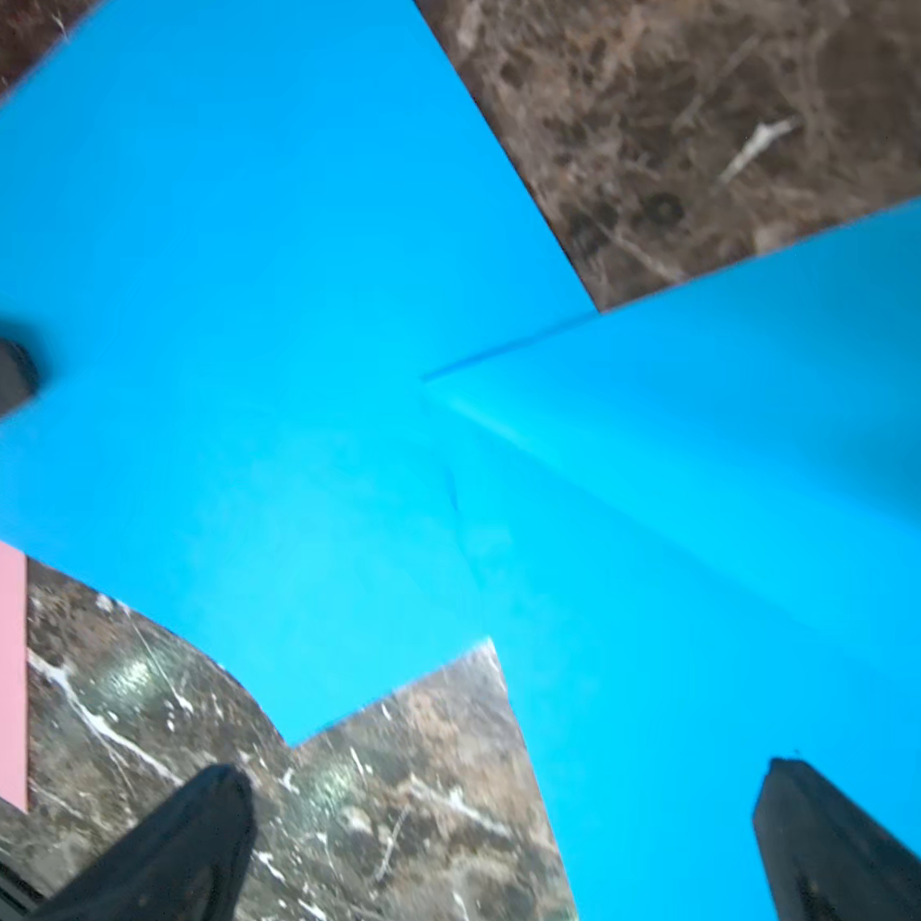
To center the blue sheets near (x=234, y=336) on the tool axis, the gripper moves 8.3 centimeters left and 5.1 centimeters up.
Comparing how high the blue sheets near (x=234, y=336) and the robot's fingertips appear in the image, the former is higher.
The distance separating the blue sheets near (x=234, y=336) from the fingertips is 14.2 centimeters.
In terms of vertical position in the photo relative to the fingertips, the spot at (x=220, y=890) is further down.
